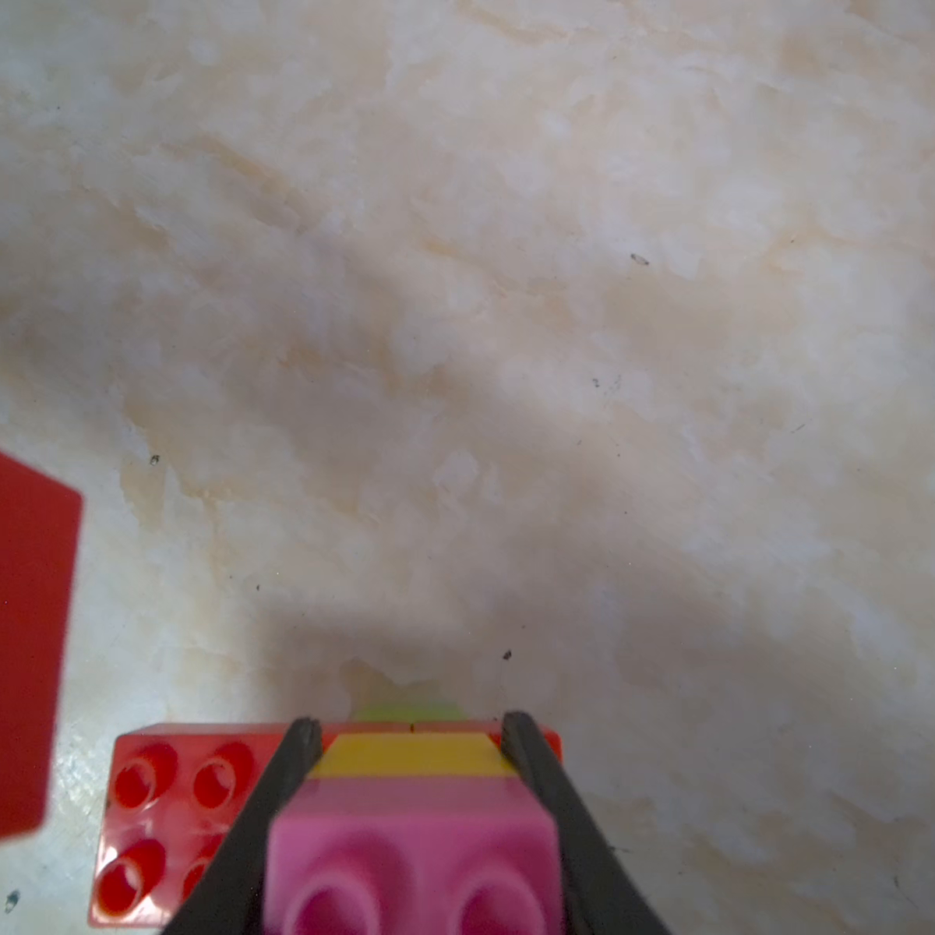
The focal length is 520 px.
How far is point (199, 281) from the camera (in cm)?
21.6
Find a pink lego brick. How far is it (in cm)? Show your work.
Location: (429, 855)
Edges: (267, 855), (559, 855)
Apparent span = 559 - 267 = 292 px
Actual span ≈ 3.2 cm
Depth = focal length × actual span / apparent span = 520 × 3.2 / 292 = 5.7 cm
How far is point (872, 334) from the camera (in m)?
0.211
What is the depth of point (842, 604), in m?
0.178
